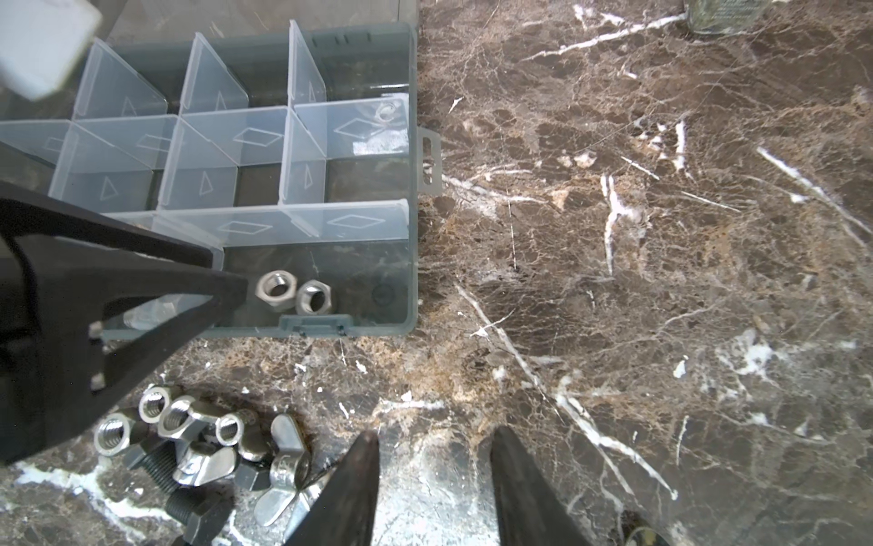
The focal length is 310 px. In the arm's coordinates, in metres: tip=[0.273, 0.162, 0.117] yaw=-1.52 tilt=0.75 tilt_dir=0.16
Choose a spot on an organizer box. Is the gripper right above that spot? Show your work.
Organizer box: pixel (412, 189)
Spot straight below the gripper: (449, 403)
Gap right in the picture ≈ -0.018 m
Gap up in the picture ≈ 0.115 m
Picture right, in the arm's axes = (cos(yaw), sin(yaw)) = (cos(-1.52), sin(-1.52)) = (0.051, -0.999)
Picture up, in the arm's axes = (-sin(yaw), cos(yaw)) = (0.999, 0.051)
Move = gap right × picture right + gap up × picture up = -0.018 × (0.051, -0.999) + 0.115 × (0.999, 0.051) = (0.114, 0.024) m
New position = tip + move = (0.273, 0.162) + (0.114, 0.024) = (0.387, 0.186) m
Distance to move = √(0.114² + 0.024²) = 0.116 m
Lined up (within 0.02 m)? 0.116 ≥ 0.02, so no
